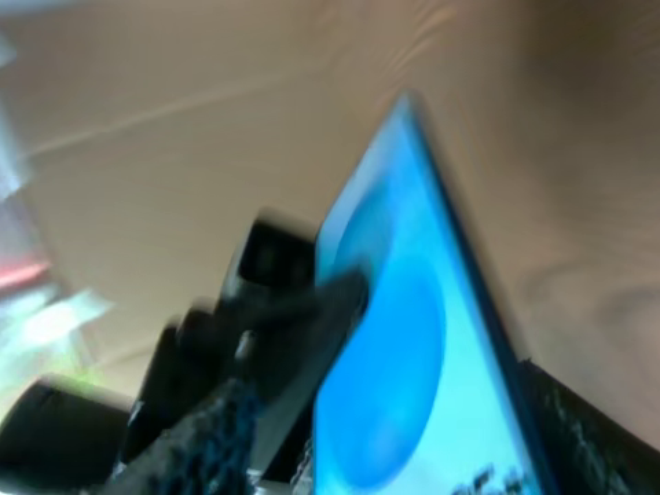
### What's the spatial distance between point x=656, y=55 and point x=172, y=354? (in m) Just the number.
0.219

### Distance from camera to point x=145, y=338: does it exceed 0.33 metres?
Yes.

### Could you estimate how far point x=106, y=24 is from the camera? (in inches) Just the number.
29.7

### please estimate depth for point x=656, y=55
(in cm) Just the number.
16.1

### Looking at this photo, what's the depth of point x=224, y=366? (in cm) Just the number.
16.9

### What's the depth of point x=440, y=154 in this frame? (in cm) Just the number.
43.6

